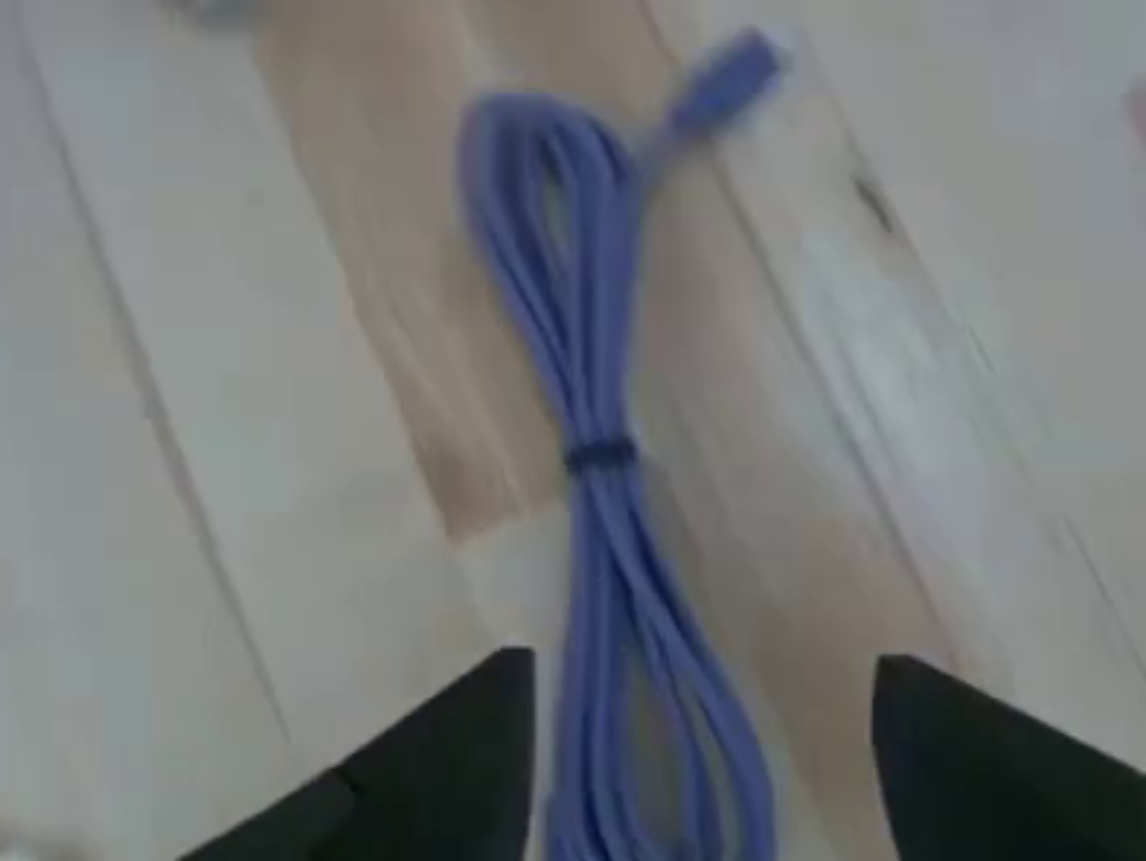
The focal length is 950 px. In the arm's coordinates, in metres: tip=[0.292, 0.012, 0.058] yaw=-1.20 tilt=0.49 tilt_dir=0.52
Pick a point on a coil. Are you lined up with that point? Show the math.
Coil: pixel (687, 845)
Where the gripper would land: (703, 669)
Offset right in the picture ≈ -0.004 m
Offset up in the picture ≈ -0.032 m
Picture right, in the arm's axes = (cos(yaw), sin(yaw)) = (cos(-1.20), sin(-1.20)) = (0.362, -0.932)
Picture up, in the arm's axes = (-sin(yaw), cos(yaw)) = (0.932, 0.362)
Move = offset right × picture right + offset up × picture up = -0.004 × (0.362, -0.932) + (-0.032) × (0.932, 0.362) = (-0.031, -0.008) m
Goal = tip + move = (0.292, 0.012) + (-0.031, -0.008) = (0.261, 0.004) m
Length of the move = √((-0.031)² + (-0.008)²) = 0.032 m
Lined up (within 0.02 m)? 0.032 ≥ 0.02, so no
